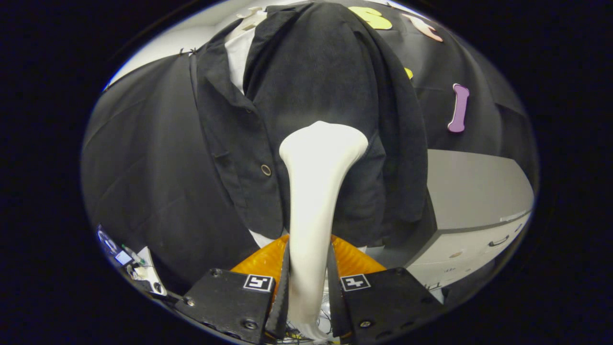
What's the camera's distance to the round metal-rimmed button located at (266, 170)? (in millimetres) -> 241 mm
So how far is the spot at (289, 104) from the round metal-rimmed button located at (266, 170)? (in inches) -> 4.8 in
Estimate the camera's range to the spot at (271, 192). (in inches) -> 10.0 in
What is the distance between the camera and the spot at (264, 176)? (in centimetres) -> 24.9 cm
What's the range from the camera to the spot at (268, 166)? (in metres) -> 0.237 m
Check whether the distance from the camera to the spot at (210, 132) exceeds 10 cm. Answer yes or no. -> yes
